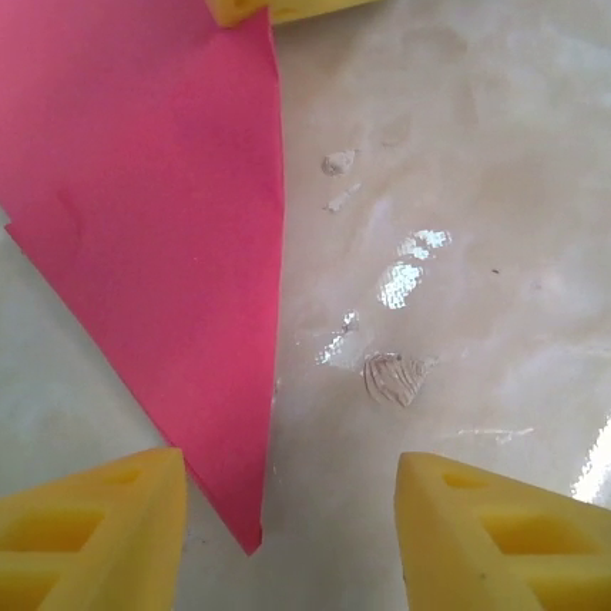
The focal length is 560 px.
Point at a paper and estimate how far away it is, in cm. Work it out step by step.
Position in the image: (117, 120)
Edges: (38, 266), (278, 107)
Apparent span = sqrt((278 - 38)^2 + (266 - 107)^2) = 288 px
Physical span: about 7.5 cm
Distance = focal length * physical span / apparent span = 560 * 7.5 / 288 = 14.6 cm
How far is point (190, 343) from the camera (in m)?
0.138
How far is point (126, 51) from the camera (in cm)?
15.5
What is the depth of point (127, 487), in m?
0.076
